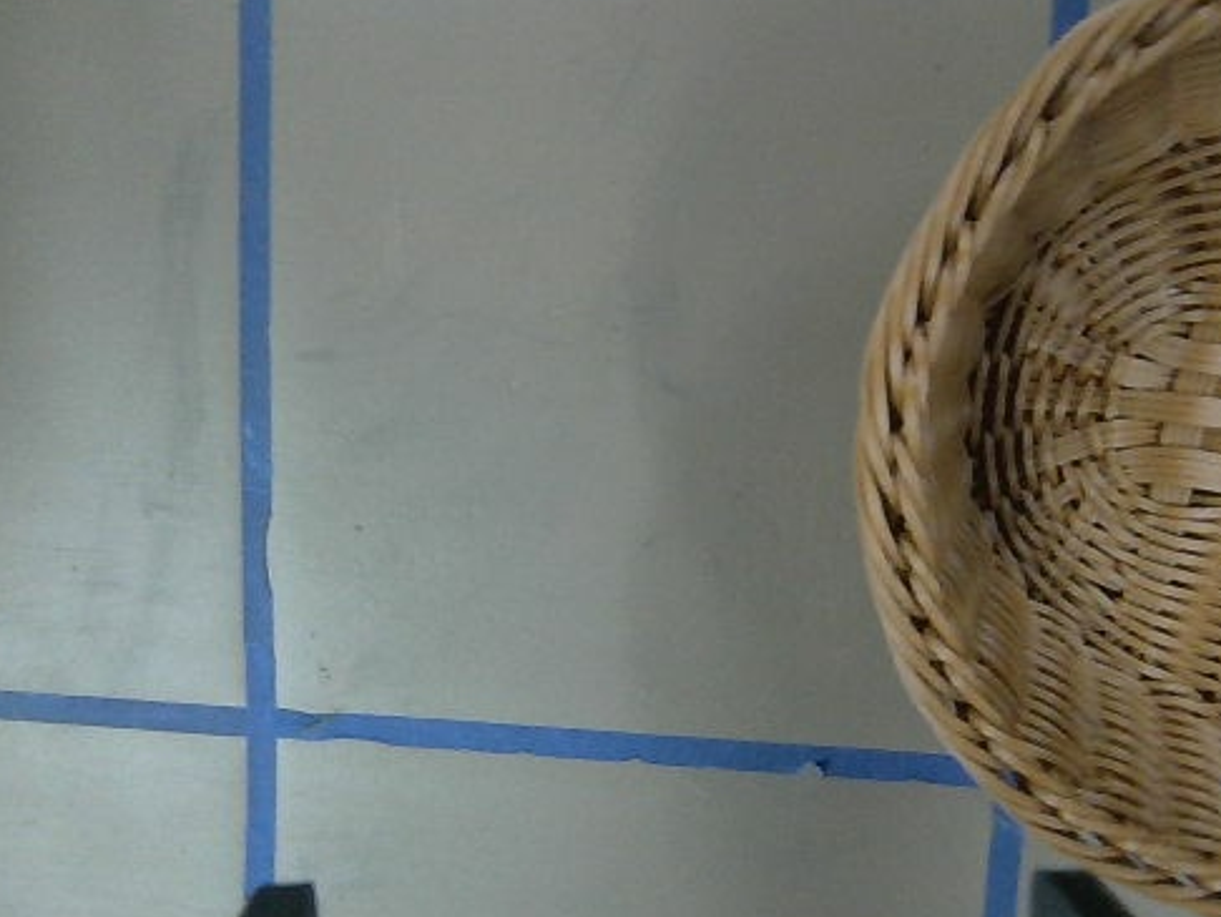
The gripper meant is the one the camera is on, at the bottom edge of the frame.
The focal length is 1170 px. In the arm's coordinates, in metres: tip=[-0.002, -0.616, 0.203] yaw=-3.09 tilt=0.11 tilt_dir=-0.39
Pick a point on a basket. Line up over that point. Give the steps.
Basket: pixel (1119, 445)
Spot straight below the gripper: (687, 627)
Offset right in the image ≈ 0.122 m
Offset up in the image ≈ 0.055 m
Image right, in the arm's axes = (cos(yaw), sin(yaw)) = (cos(-3.09), sin(-3.09)) = (-0.999, -0.052)
Image up, in the arm's axes = (-sin(yaw), cos(yaw)) = (0.052, -0.999)
Move = offset right · image right + offset up · image up = 0.122 · (-0.999, -0.052) + 0.055 · (0.052, -0.999) = (-0.119, -0.061) m
Target = tip + move = (-0.002, -0.616) + (-0.119, -0.061) = (-0.121, -0.677) m
Length of the move = √((-0.119)² + (-0.061)²) = 0.134 m
Lined up before moving (within 0.02 m)? 0.134 ≥ 0.02, so no
